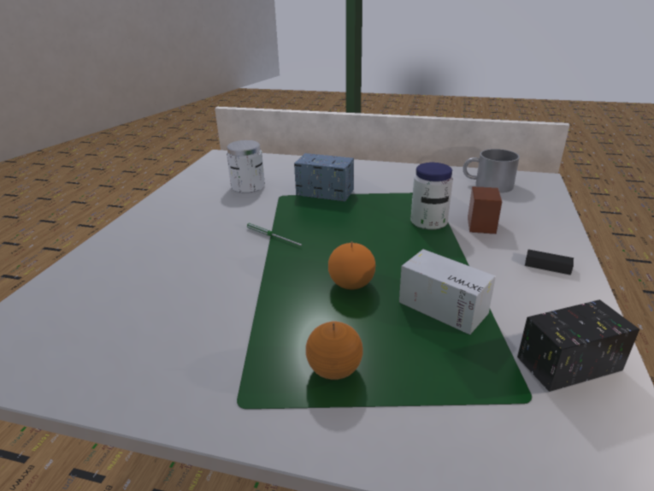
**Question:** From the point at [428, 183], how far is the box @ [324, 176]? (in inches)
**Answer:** 10.6 in.

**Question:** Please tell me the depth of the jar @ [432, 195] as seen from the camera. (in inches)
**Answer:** 36.7 in.

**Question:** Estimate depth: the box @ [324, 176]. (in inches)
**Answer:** 43.0 in.

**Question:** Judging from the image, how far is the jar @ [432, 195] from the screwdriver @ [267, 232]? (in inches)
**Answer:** 13.5 in.

